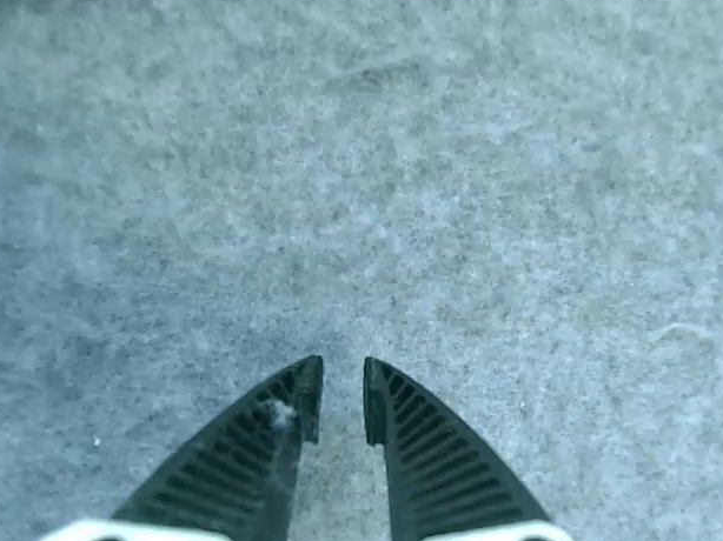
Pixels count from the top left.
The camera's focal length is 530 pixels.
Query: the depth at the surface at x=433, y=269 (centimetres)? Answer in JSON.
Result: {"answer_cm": 16}
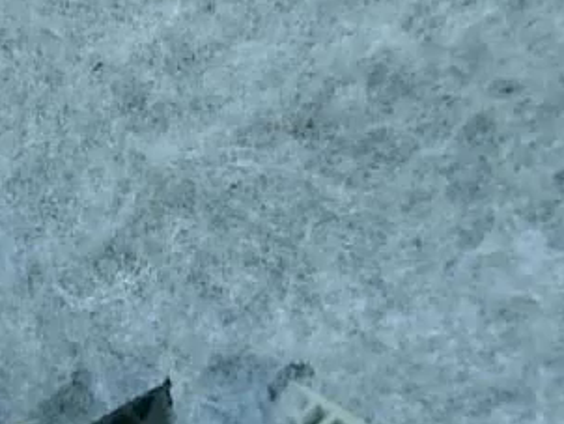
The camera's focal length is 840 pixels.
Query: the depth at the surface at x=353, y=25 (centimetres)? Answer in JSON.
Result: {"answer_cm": 13}
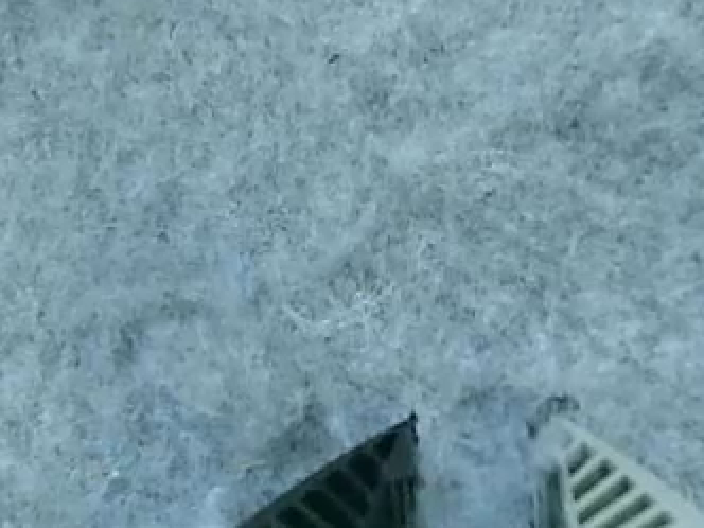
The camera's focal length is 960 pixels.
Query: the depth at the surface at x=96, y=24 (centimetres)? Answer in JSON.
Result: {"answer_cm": 17}
